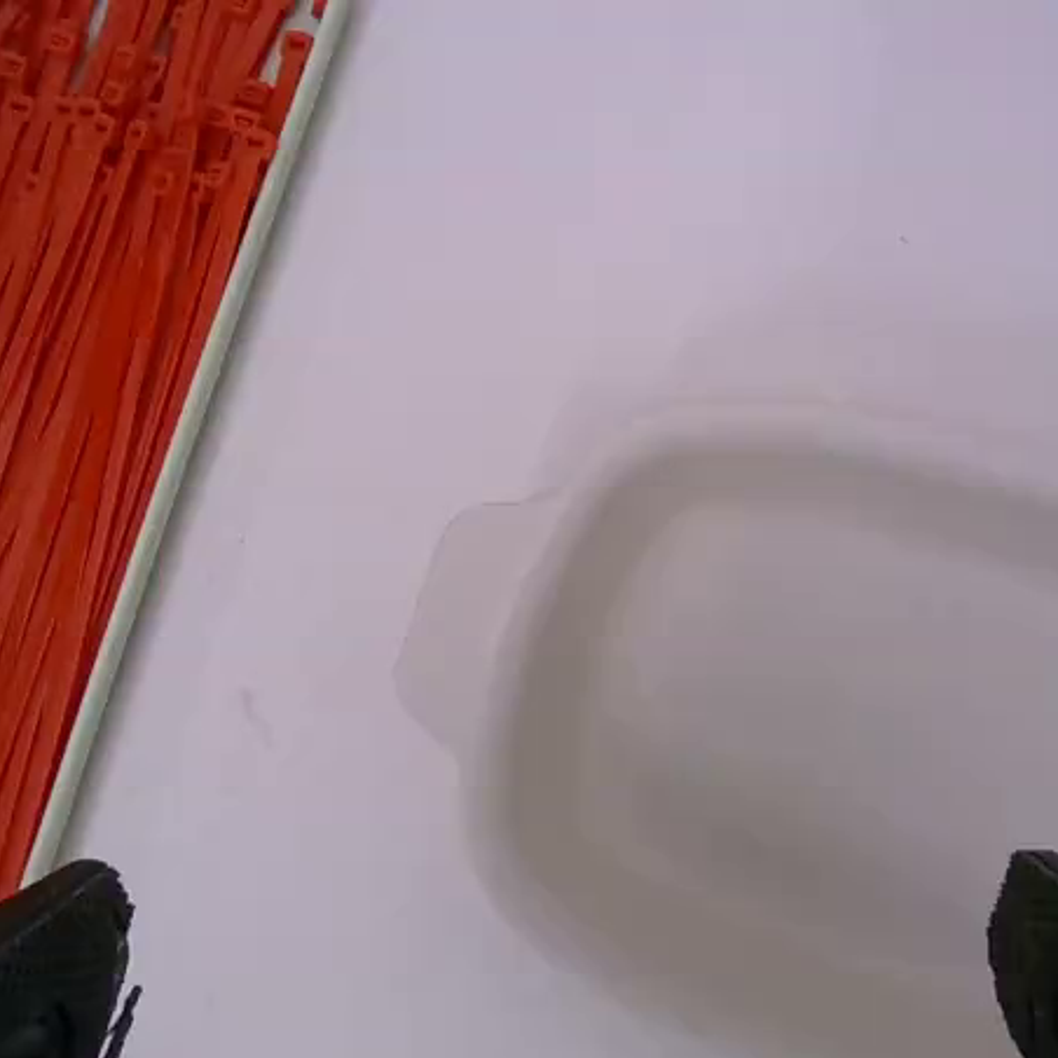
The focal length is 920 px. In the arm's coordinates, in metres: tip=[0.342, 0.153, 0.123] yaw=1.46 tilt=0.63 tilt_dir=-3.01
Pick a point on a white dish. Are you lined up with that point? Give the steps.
White dish: at (761, 684)
Going straight down, the gripper lands at: (667, 788)
Gap right in the picture: about 0.025 m
Gap up in the picture: about 0.027 m
Picture right, in the arm's axes = (cos(yaw), sin(yaw)) = (cos(1.46), sin(1.46)) = (0.111, 0.994)
Picture up, in the arm's axes = (-sin(yaw), cos(yaw)) = (-0.994, 0.111)
Move = gap right * picture right + gap up * picture up = 0.025 * (0.111, 0.994) + 0.027 * (-0.994, 0.111) = (-0.024, 0.028) m
Target = tip + move = (0.342, 0.153) + (-0.024, 0.028) = (0.318, 0.181) m
Length of the move = sqrt((-0.024)^2 + 0.028^2) = 0.037 m
Lined up (within 0.02 m)? 0.037 >= 0.02, so no
